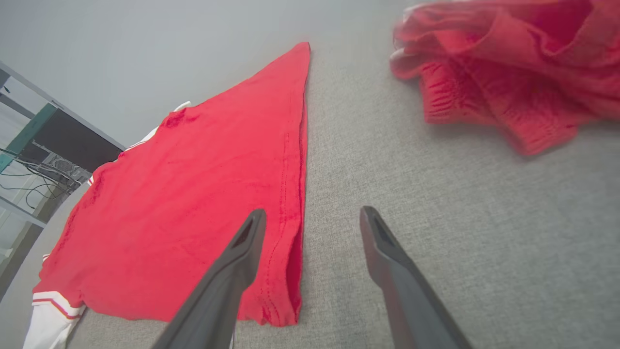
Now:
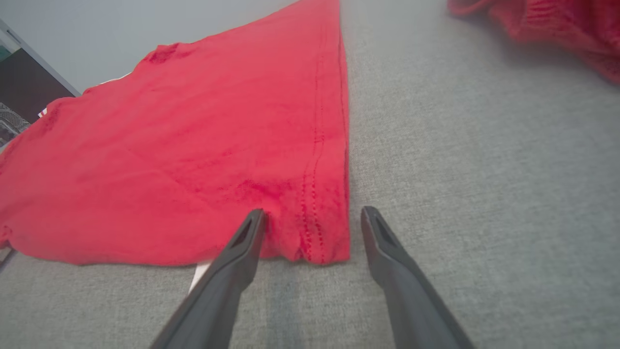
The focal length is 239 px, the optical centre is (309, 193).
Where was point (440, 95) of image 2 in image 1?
[374, 173]
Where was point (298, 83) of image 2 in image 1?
[272, 161]
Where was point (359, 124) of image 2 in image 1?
[313, 203]
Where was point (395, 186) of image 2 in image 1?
[334, 261]
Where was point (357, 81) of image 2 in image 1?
[314, 158]
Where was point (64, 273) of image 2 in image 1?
[124, 326]
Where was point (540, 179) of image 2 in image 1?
[439, 255]
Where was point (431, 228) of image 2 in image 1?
[355, 297]
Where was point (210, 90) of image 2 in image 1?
[210, 165]
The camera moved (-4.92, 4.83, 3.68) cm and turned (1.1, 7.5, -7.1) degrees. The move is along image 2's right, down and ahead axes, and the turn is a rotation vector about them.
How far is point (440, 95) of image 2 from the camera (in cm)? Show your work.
Match in image 1: (374, 173)
Lens distortion: small
Without the rotation = (374, 173) rotated by (-1.1, -7.5, 7.1) degrees = (343, 184)
Parallax in x = 343 - 440 = -97 px
Pixels from centre = 343 - 309 = 34 px
Depth = (focal length * move right - pixels from centre * move ahead) / parallax = (239 * (-4.92) - 34 * 3.68) / (-97) = (-1175.88 - 125.12) / (-97) = -1301 / (-97) = 13.4 cm
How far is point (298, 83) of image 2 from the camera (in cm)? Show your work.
Match in image 1: (272, 161)
Lens distortion: small
Without the rotation = (272, 161) rotated by (-1.1, -7.5, 7.1) degrees = (243, 158)
Parallax in y = 158 - 83 = 75 px
Pixels from centre = 158 - 193 = -35 px
Depth = (focal length * move down - pixels from centre * move ahead) / parallax = (239 * 4.83 - (-35) * 3.68) / 75 = (1154.37 - (-128.8)) / 75 = 1283.17 / 75 = 17.1 cm
